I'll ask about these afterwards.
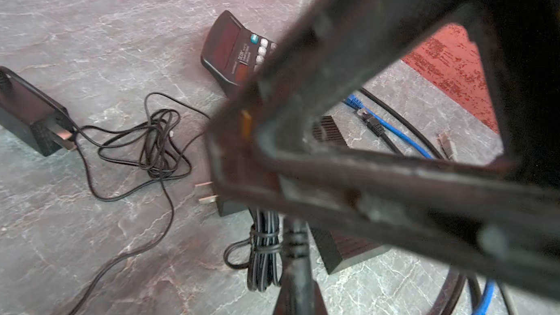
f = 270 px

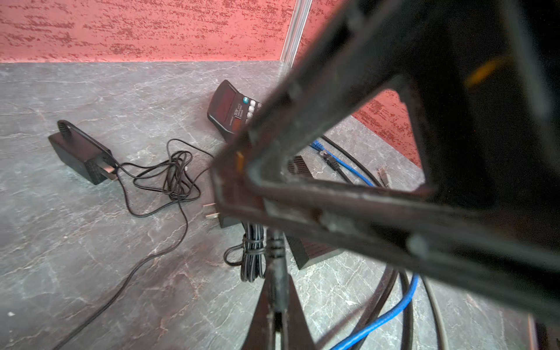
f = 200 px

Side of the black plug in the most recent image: left.
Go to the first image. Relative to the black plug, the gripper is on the right.
